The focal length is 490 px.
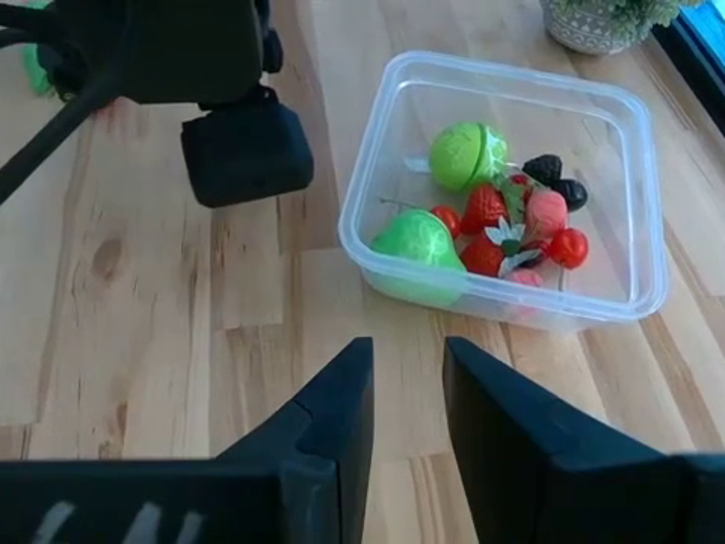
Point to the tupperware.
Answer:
(375, 151)

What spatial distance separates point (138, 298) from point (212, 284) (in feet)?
0.14

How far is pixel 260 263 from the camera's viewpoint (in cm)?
31.0

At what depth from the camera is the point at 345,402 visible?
7.3cm

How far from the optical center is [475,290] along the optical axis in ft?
0.84

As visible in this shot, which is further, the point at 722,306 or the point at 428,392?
the point at 722,306

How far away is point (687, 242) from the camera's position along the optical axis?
34.0 centimetres

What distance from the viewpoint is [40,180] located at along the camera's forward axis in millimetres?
329

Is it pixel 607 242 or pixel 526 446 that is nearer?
pixel 526 446

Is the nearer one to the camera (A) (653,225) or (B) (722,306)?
(A) (653,225)

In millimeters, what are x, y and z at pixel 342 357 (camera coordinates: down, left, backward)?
(16, 4, -95)

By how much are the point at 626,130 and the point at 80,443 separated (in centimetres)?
38.0

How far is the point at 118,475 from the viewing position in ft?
0.12

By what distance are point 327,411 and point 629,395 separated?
0.27m

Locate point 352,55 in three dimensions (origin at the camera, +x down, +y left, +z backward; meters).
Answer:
(-0.181, 0.008, -0.412)

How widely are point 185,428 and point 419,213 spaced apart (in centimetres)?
17.6

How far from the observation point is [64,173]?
33.3cm

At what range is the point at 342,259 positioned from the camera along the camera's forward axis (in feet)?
1.03
